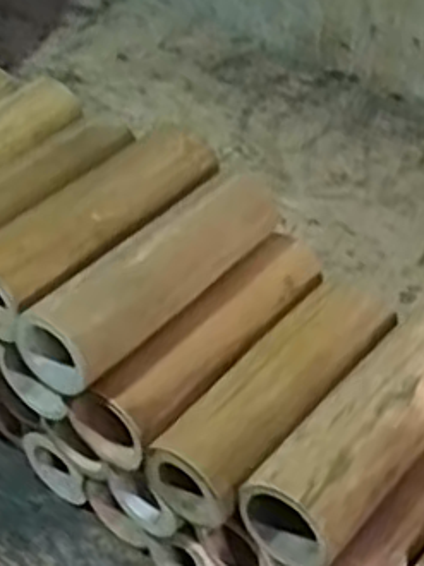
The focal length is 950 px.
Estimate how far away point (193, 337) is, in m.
0.538
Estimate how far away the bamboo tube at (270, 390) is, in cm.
54.5
